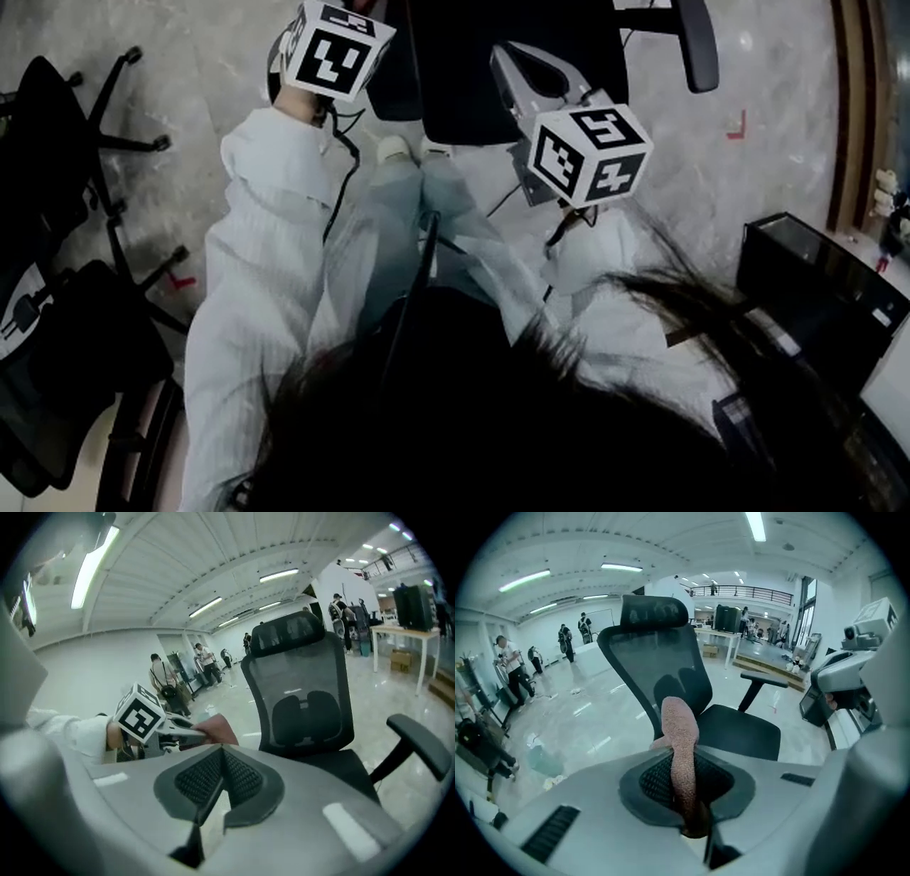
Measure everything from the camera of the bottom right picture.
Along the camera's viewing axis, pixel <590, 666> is 2.00 m out.
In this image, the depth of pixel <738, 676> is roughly 2.12 m.
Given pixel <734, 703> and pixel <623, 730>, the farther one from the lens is pixel <734, 703>.
